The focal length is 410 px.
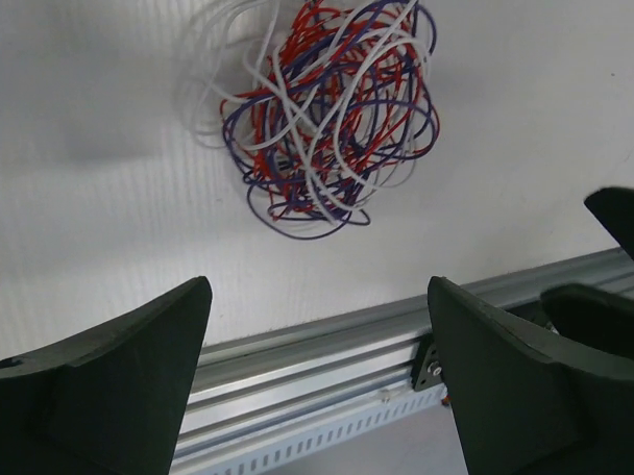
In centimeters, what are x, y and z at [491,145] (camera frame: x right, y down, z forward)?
(12.6, -6.6, 29.2)

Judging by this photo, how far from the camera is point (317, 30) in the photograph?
0.187m

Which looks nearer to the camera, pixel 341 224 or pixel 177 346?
pixel 177 346

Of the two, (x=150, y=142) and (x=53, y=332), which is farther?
(x=53, y=332)

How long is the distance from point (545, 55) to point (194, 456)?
0.387m

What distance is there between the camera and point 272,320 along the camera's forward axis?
28.3 cm

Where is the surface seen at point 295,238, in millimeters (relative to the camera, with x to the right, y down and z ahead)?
(-13, 0, 256)

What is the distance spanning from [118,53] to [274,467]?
356 millimetres

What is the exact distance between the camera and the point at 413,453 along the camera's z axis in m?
0.497

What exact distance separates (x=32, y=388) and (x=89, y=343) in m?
0.026

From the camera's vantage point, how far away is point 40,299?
0.671ft

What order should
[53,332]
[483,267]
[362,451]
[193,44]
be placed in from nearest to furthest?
1. [193,44]
2. [53,332]
3. [483,267]
4. [362,451]

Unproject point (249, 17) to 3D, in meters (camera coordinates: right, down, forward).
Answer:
(-0.030, -0.099, 0.183)

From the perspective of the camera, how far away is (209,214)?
0.222m

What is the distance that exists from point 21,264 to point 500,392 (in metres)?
0.208

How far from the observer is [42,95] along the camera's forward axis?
0.164 m

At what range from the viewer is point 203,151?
8.03 inches

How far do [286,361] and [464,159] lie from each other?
0.198m

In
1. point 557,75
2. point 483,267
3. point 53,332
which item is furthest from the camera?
point 483,267

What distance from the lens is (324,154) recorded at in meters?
0.204

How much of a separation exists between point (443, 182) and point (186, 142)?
17.8 cm

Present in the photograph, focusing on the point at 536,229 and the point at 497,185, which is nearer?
the point at 497,185

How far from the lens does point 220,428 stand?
0.313m
